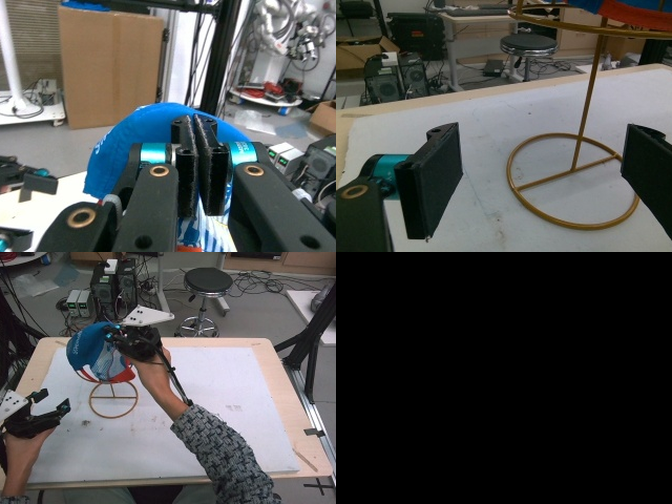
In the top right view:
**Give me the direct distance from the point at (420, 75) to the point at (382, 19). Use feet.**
4.8

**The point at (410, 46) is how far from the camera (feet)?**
8.7

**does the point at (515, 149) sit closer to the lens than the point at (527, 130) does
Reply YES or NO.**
YES.

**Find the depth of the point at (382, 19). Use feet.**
8.6

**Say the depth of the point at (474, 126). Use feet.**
1.2

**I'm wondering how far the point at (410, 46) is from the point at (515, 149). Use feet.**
9.0

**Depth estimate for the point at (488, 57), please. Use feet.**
9.0

